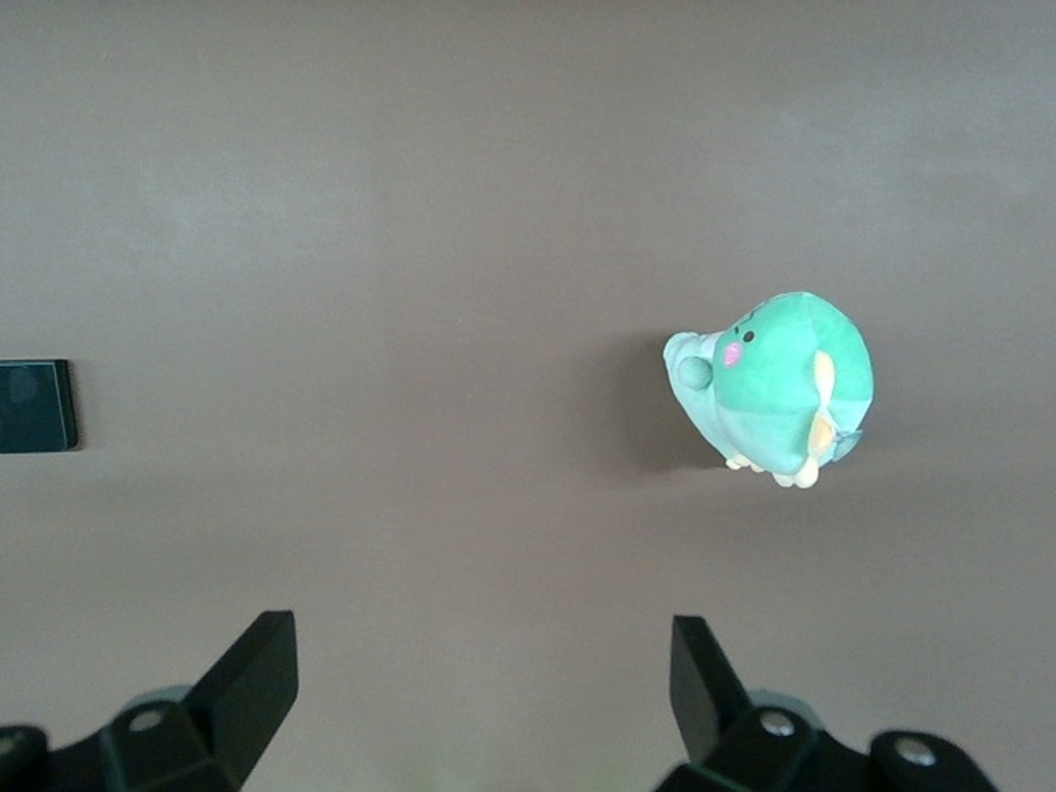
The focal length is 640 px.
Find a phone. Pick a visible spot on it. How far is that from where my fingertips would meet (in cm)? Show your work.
Where the fingertips would meet: pixel (490, 631), depth ≈ 16.4 cm
Phone: pixel (32, 406), depth ≈ 56.5 cm
Forward = object depth - fingertip depth = 56.5 - 16.4 = 40.1 cm
Right of the fingertips ≈ -43.6 cm
Down from the fingertips ≈ -5.2 cm
Distance = √(forward² + right² + down²) = √(40.1² + (-43.6)² + (-5.2)²) = 59.5 cm
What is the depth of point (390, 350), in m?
0.579
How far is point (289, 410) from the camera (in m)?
0.586
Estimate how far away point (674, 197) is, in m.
0.559
